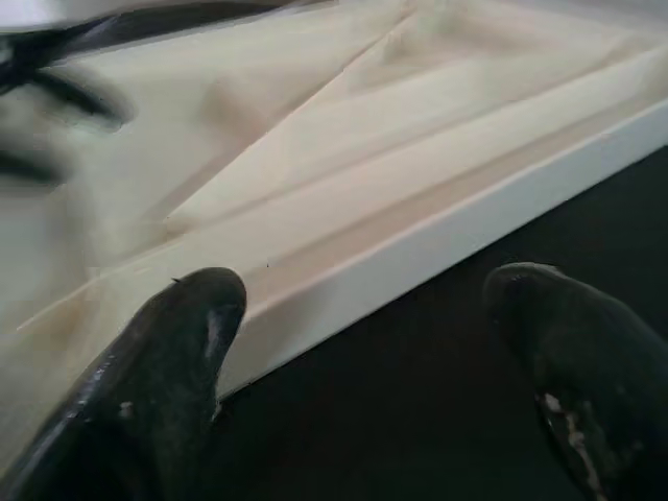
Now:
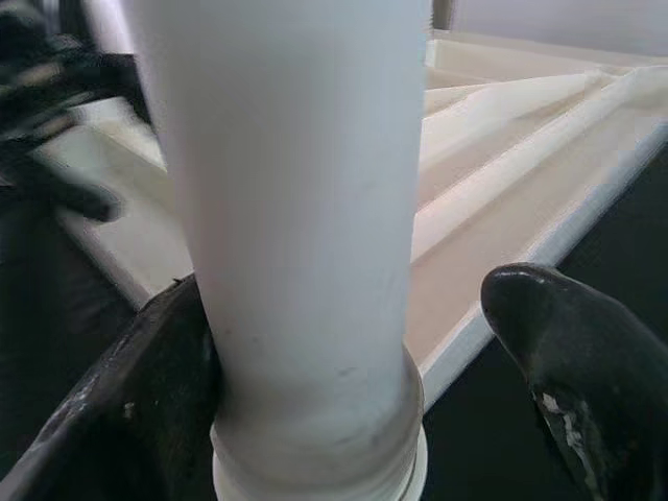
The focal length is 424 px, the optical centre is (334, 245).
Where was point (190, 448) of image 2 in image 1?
on the gripper
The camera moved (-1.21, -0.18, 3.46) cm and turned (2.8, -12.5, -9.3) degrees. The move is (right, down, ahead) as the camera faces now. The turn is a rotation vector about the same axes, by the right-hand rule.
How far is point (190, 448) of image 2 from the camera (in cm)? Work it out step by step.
In image 1: it moves with the camera, so can't triangulate
Depth ≈ 6.4 cm
